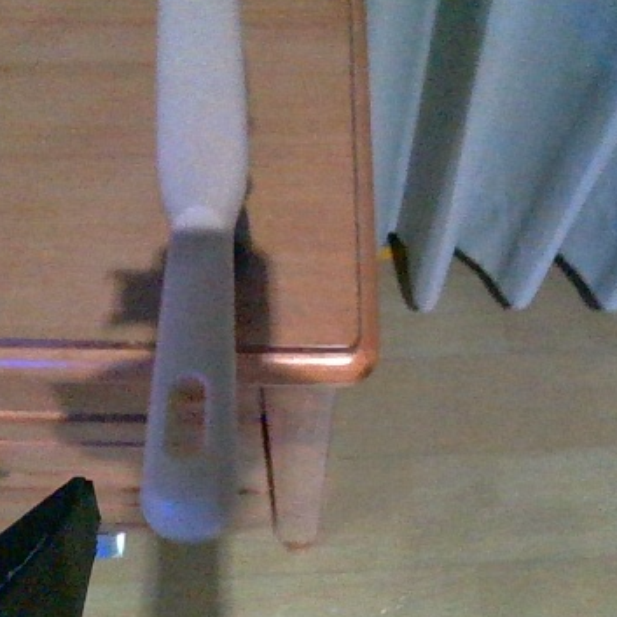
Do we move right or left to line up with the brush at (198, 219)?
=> left
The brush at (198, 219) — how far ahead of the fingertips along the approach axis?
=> 6.9 inches
